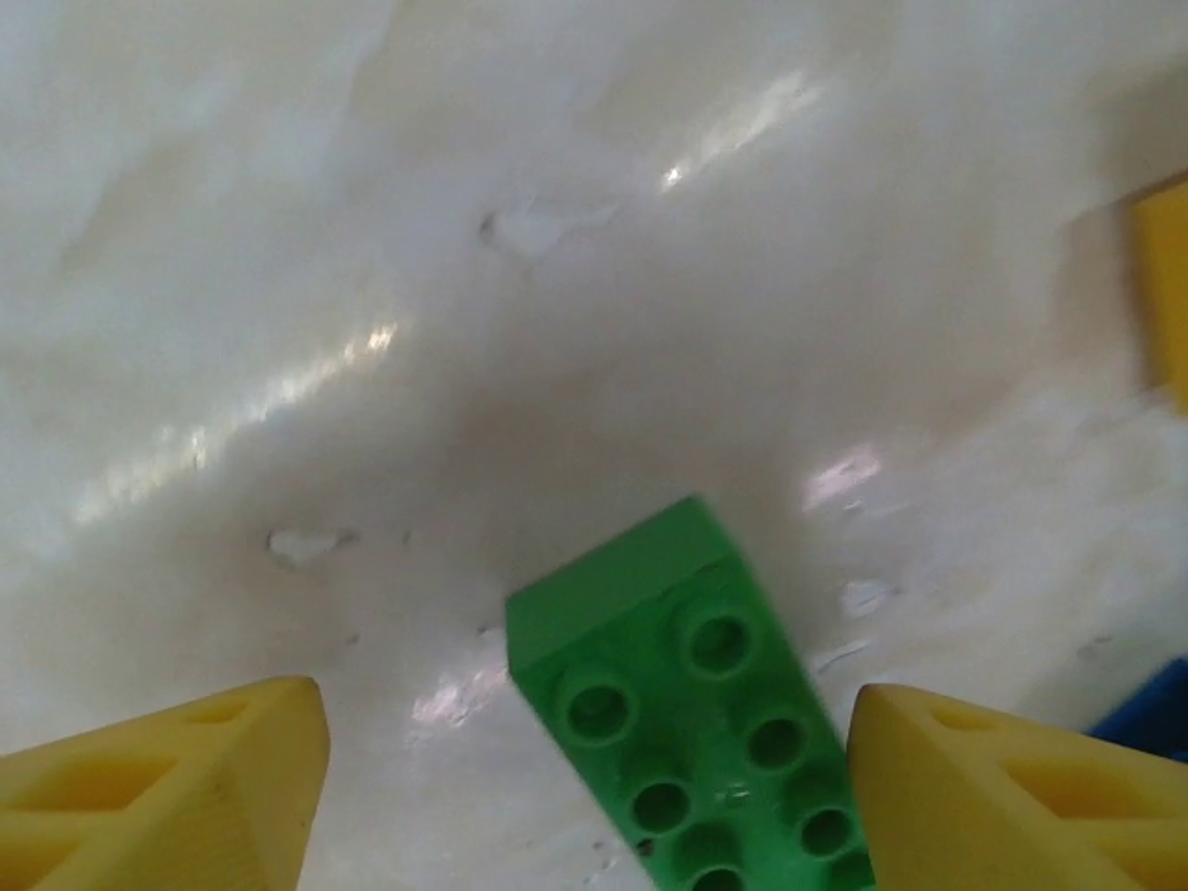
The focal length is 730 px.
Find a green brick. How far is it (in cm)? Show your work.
Location: (650, 654)
Edge pixels: (595, 795), (806, 678)
Apparent size = √((806 - 595)² + (795 - 678)²) = 241 px
True size ≈ 3.0 cm
Distance from the camera = focal length × true size / apparent size = 730 × 3.0 / 241 = 9.1 cm
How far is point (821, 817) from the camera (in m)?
0.10
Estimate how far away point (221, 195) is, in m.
0.09
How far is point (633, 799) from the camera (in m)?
0.09
